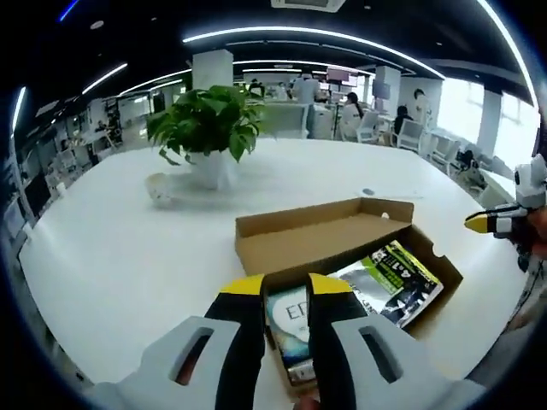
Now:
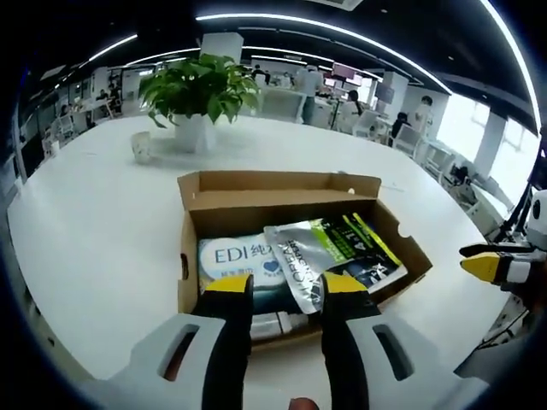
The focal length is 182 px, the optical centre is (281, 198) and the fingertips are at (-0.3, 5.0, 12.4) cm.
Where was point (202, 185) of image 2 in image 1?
[243, 231]
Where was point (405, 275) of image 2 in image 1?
[442, 290]
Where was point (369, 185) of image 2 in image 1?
[403, 211]
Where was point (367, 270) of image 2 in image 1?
[414, 294]
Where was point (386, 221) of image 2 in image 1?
[422, 243]
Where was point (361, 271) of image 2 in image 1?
[409, 296]
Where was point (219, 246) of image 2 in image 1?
[288, 302]
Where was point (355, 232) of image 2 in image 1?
[399, 261]
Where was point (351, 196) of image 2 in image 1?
[387, 222]
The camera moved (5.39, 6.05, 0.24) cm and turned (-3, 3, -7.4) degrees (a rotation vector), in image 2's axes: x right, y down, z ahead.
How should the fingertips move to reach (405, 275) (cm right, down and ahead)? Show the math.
In image 1: (442, 290)
Lens distortion: too large to triangulate
Depth by eye ≈ 19.2 cm
Right of the camera ≈ 17.3 cm
Down from the camera ≈ 10.7 cm
Offset = (right, down, depth) - fingertips = (17.3, 10.7, 19.2) - (-0.3, 5.0, 12.4) = (17.6, 5.7, 6.8) cm
Between the fingers? no
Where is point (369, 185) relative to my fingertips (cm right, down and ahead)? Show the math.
In image 1: (403, 211)
Lens distortion: too large to triangulate
Depth by eye ≈ 30.6 cm
Right of the camera ≈ 16.2 cm
Down from the camera ≈ -2.3 cm
Offset = (right, down, depth) - fingertips = (16.2, -2.3, 30.6) - (-0.3, 5.0, 12.4) = (16.5, -7.3, 18.2) cm
Between the fingers? no
